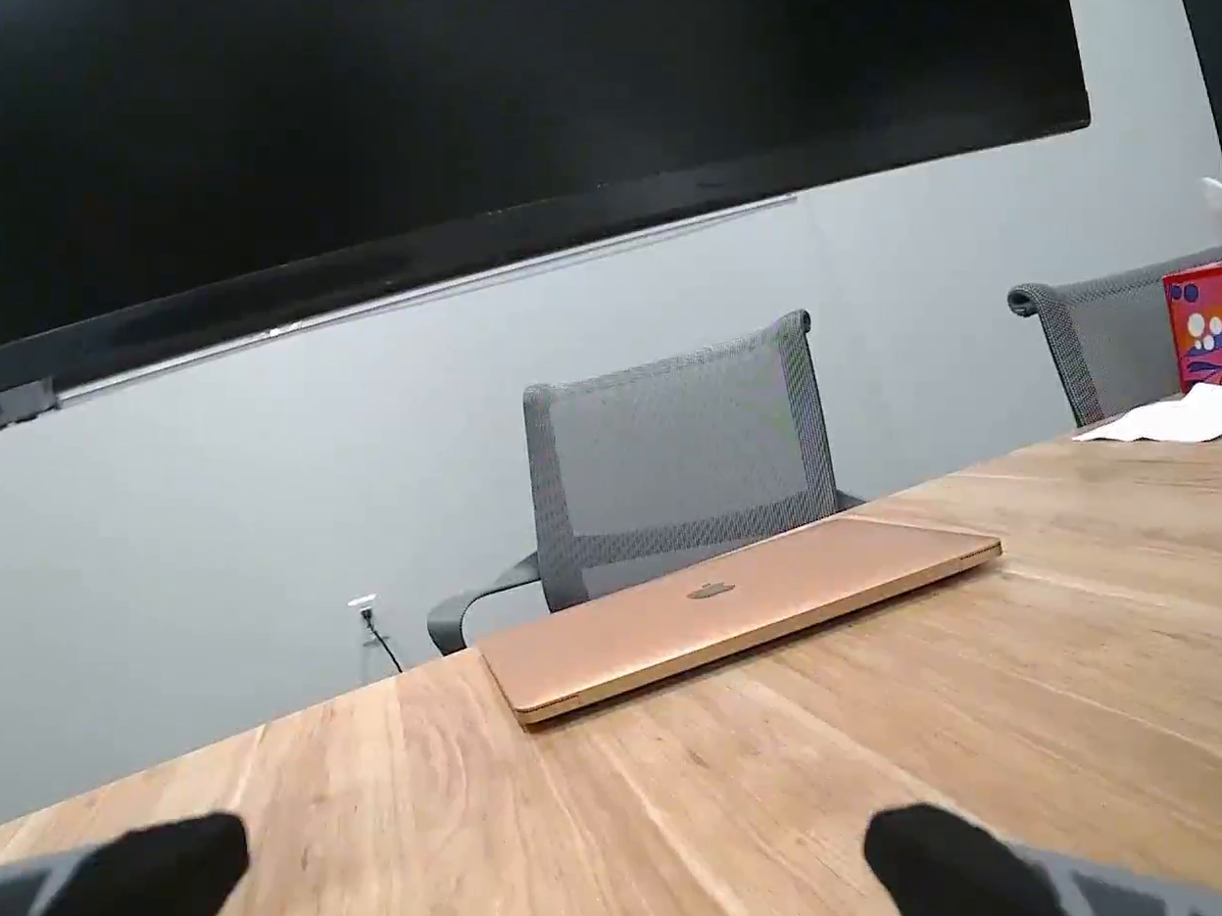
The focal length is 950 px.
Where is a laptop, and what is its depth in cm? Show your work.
Pixel: (825, 580)
Edges: (498, 685), (941, 529)
Size in the image = √((941 - 498)² + (685 - 529)²) = 470 px
Actual size ≈ 30.9 cm
Distance = focal length · actual size / size in the image = 950 · 30.9 / 470 = 62.5 cm
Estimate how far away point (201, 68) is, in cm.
22.9
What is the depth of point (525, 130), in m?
0.266
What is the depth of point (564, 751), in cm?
47.6
